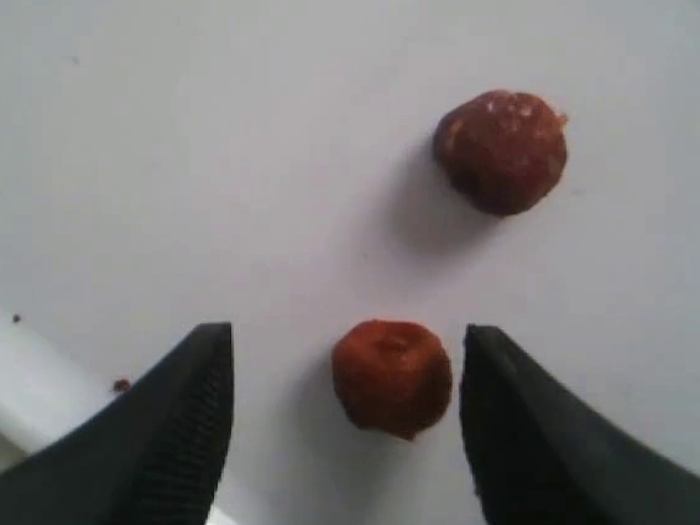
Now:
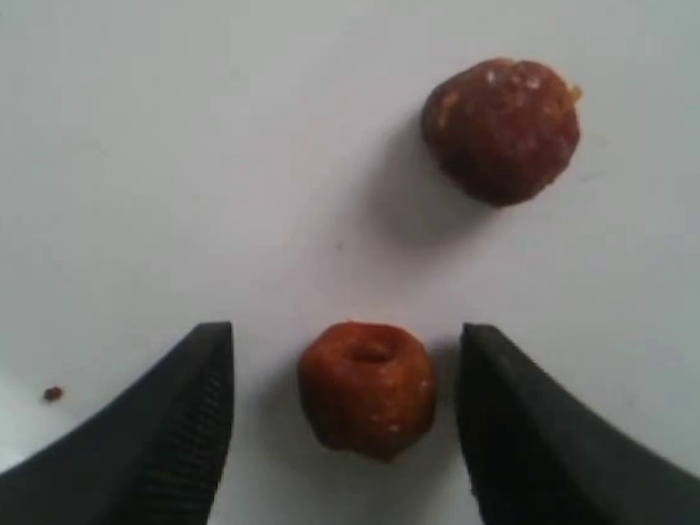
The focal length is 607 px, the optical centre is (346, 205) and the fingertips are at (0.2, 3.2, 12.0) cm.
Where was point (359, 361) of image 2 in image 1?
[384, 351]
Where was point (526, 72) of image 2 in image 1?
[520, 102]
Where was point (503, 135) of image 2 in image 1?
[501, 155]
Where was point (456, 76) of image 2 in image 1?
[463, 105]
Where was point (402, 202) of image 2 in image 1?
[418, 215]
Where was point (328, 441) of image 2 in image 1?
[357, 421]
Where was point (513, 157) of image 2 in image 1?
[511, 174]
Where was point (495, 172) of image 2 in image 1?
[496, 187]
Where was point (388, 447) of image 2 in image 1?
[411, 426]
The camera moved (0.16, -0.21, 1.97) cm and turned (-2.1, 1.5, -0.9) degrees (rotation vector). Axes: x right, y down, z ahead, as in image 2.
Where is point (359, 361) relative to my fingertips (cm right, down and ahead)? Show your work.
Same point in image 1: (384, 351)
Lens distortion: small
Corrected for the turn = (384, 351) rotated by (2.1, -1.5, 0.9) degrees = (366, 328)
Parallax in y = 328 − 361 = -33 px
Pixels from centre = 328 − 205 = 123 px
Depth = (focal length × move down − pixels from centre × move ahead) / parallax = (607 × (-0.21) − 123 × 1.97) / (-33) = (-127.47 − 242.31) / (-33) = -369.78 / (-33) = 11.2 cm
Right of the camera = (x − centre x) × depth / focal length = (359 − 346) × 11.2 / 607 = 0.2 cm
Down from the camera = (y − centre y) × depth / focal length = (361 − 205) × 11.2 / 607 = 2.9 cm
From the fingertips = (right, down, depth) − fingertips = (0.2, 2.9, 11.2) − (0.2, 3.2, 12.0) = (0.0, -0.3, -0.8) cm
Between the fingers? yes
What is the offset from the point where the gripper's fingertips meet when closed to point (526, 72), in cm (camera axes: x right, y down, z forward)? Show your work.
Same point in image 1: (520, 102)
Lens distortion: small
Corrected for the turn = (520, 102) rotated by (2.1, -1.5, 0.9) degrees = (506, 82)
Parallax in x = 506 − 526 = -20 px
Pixels from centre = 506 − 346 = 160 px
Depth = (focal length × move right − pixels from centre × move ahead) / parallax = (607 × 0.16 − 160 × 1.97) / (-20) = (97.12 − 315.2) / (-20) = -218.08 / (-20) = 10.9 cm
Right of the camera = (x − centre x) × depth / focal length = (526 − 346) × 10.9 / 607 = 3.2 cm
Down from the camera = (y − centre y) × depth / focal length = (72 − 205) × 10.9 / 607 = -2.4 cm
From the fingertips = (right, down, depth) − fingertips = (3.2, -2.4, 10.9) − (0.2, 3.2, 12.0) = (3.0, -5.6, -1.1) cm
Between the fingers? no
